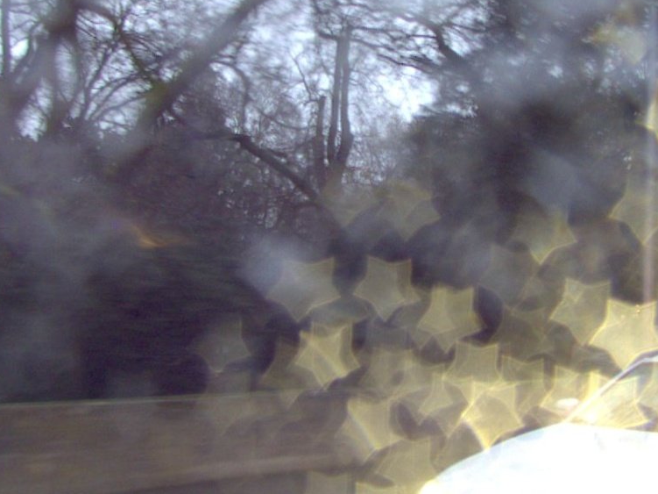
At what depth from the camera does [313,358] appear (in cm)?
1026

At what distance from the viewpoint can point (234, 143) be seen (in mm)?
23112

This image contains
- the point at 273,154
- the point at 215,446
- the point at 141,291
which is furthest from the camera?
the point at 273,154

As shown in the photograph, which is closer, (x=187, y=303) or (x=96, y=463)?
(x=96, y=463)

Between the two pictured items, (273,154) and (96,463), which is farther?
(273,154)

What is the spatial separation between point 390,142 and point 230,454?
605 cm

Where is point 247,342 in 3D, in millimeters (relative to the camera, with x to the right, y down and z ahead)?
(-902, 1016, 9537)

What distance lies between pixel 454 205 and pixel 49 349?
576 centimetres

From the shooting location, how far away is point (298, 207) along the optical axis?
22464mm

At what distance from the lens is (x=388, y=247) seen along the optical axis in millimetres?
12641

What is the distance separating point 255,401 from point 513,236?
5.83 metres

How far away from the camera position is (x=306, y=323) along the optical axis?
10025mm

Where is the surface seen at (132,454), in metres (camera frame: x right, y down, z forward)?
(-1.66, 1.69, 7.24)

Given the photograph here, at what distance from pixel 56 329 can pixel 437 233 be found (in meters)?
5.61

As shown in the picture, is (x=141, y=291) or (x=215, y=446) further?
(x=141, y=291)

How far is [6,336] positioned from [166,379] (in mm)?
1711

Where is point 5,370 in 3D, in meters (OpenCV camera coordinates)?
(-3.40, 1.25, 9.01)

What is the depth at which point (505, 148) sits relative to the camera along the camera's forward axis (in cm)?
1392

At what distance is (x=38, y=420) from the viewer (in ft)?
22.2

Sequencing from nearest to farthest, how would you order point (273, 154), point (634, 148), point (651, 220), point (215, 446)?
point (215, 446)
point (651, 220)
point (634, 148)
point (273, 154)

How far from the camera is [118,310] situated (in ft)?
29.2

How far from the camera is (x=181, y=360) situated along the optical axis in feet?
29.9

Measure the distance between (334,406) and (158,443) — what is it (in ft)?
6.82
